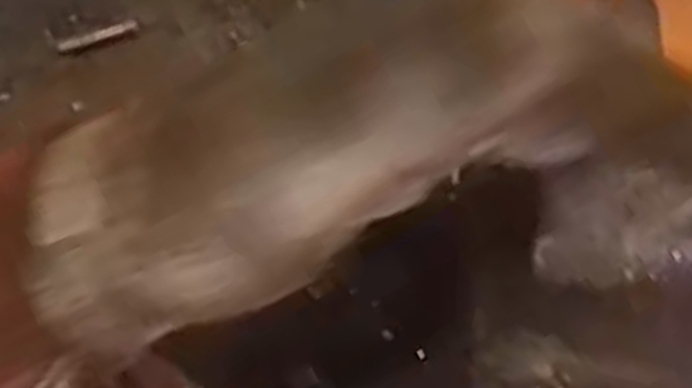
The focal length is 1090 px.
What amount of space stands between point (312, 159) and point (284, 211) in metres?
0.01

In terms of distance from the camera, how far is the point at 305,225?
0.775ft

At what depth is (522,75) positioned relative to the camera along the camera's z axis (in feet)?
0.72

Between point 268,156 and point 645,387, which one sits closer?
point 268,156

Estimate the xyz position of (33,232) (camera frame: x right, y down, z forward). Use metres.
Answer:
(-0.076, 0.009, 0.262)

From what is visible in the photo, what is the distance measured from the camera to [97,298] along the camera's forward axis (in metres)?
0.27

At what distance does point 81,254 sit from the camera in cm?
26.2

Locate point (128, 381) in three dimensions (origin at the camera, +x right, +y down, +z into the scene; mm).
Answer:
(-100, 87, 502)

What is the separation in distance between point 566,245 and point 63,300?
164mm

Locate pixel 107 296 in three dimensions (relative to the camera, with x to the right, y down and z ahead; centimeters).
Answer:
(-5.9, 2.5, 26.7)

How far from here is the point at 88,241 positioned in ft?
0.86

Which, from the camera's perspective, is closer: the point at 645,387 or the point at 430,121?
the point at 430,121

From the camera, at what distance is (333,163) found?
228 millimetres

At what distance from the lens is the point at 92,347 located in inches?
11.43

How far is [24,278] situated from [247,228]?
0.218 feet

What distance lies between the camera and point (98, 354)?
0.30 metres

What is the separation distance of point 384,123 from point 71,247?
0.09m

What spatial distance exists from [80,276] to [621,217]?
0.18 m

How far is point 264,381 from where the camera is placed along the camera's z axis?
1.701 feet
